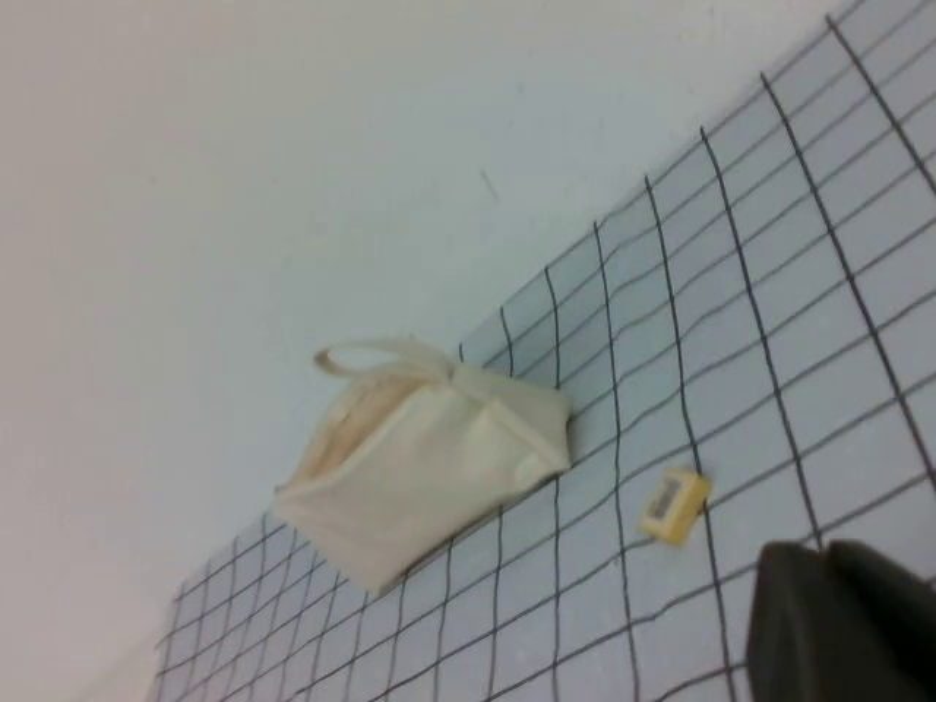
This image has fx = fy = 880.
Could you work out the distance between the case at (x=424, y=476) and the eraser at (x=673, y=506) in meters? A rough figure will do. 0.16
Set the gripper width for the eraser: how wide is it in meters? A rough figure will do. 0.02
Roughly how long would you say the eraser is in meters? A rough figure will do. 0.04
Which sits in front relative to the camera, the case or the eraser? eraser
